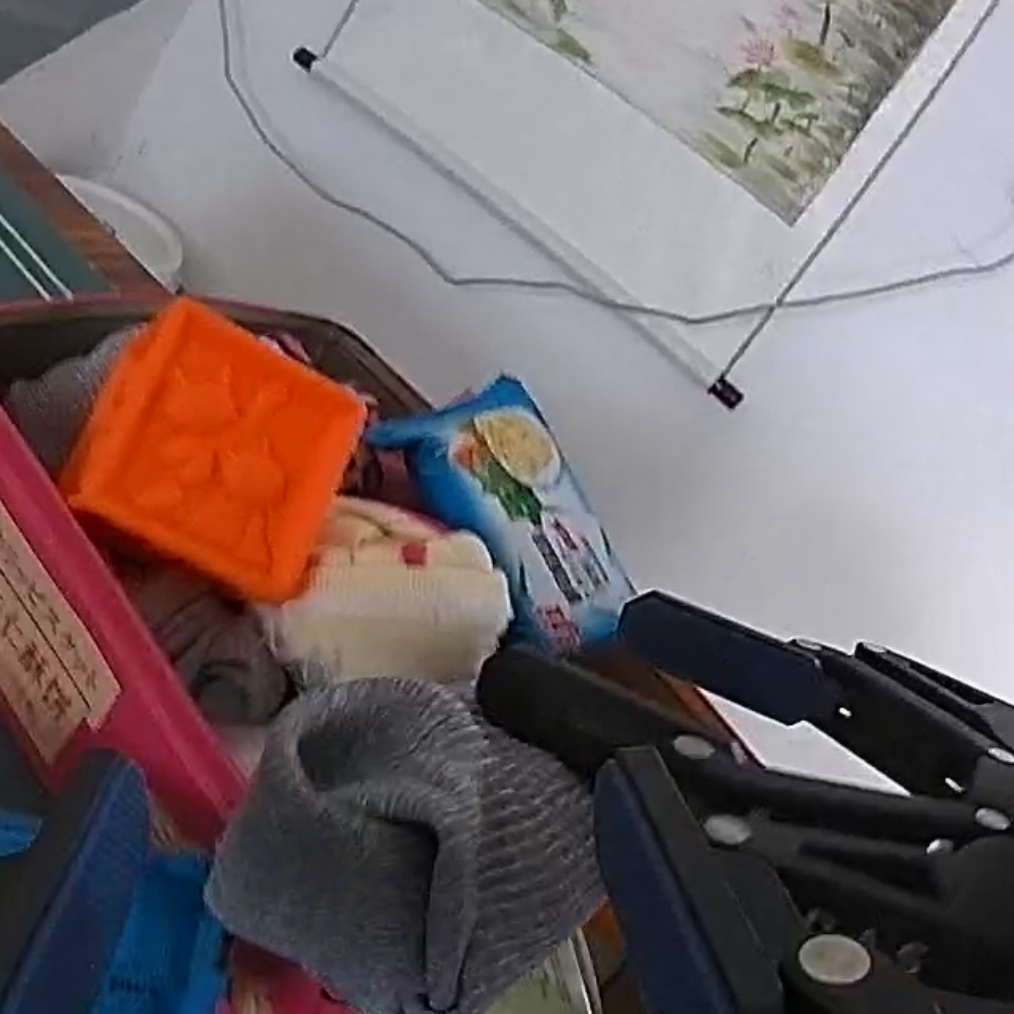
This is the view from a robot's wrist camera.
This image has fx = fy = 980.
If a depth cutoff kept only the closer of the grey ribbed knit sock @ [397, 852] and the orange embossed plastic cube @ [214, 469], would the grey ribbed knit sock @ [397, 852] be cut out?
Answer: no
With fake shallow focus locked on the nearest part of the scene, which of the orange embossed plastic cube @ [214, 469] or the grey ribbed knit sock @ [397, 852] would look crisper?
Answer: the grey ribbed knit sock
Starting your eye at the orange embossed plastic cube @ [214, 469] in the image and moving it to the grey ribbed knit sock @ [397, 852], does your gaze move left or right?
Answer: right
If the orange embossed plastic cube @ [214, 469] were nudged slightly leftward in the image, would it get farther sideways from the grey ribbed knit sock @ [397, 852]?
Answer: yes
